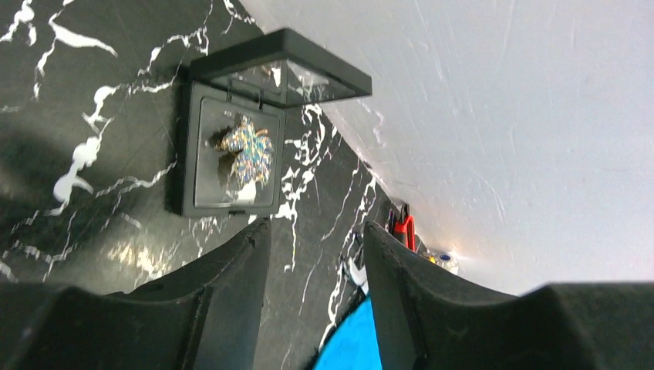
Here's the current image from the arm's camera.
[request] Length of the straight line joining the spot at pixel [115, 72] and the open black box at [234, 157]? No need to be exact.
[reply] 3 in
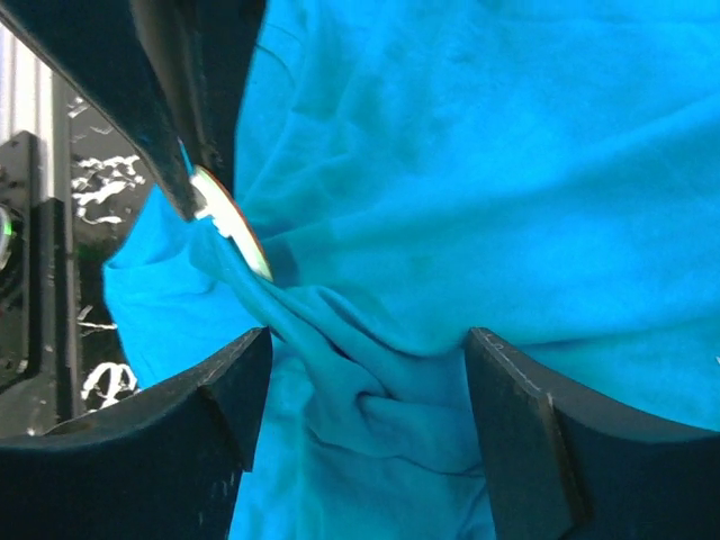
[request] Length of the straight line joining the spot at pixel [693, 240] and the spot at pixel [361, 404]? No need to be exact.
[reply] 5 in
